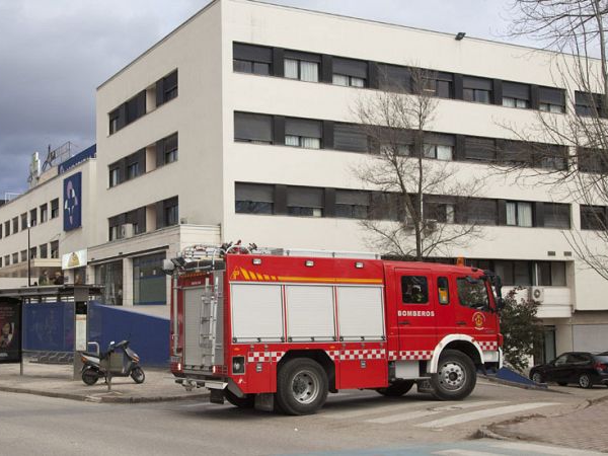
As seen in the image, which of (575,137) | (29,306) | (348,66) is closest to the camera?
(575,137)

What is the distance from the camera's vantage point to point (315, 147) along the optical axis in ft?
114

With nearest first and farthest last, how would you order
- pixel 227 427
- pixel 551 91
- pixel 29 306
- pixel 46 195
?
pixel 227 427 → pixel 29 306 → pixel 551 91 → pixel 46 195

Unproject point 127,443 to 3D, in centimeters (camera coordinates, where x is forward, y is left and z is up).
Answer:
(1097, 245, -299)

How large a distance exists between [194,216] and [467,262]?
1352 centimetres

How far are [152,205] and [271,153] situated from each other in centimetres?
800

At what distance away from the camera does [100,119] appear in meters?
44.7

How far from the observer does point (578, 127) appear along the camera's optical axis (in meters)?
17.5

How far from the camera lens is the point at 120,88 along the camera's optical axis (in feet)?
139

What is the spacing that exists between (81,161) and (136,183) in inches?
470

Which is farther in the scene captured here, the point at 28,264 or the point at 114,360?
the point at 28,264

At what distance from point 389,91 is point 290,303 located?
16.2 m

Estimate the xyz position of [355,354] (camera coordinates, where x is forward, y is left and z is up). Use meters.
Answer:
(15.16, -0.97, -2.40)

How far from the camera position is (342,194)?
1392 inches

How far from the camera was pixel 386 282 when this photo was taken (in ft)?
52.1

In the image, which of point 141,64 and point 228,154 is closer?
point 228,154

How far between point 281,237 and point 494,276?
16.8 metres

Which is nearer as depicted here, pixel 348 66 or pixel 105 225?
pixel 348 66

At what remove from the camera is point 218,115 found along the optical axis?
107ft

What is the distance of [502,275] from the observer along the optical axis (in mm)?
40335

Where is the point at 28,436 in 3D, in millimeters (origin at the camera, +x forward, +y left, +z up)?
(11671, 4081, -3090)

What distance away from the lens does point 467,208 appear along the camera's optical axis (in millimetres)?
33537

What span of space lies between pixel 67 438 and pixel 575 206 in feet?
119
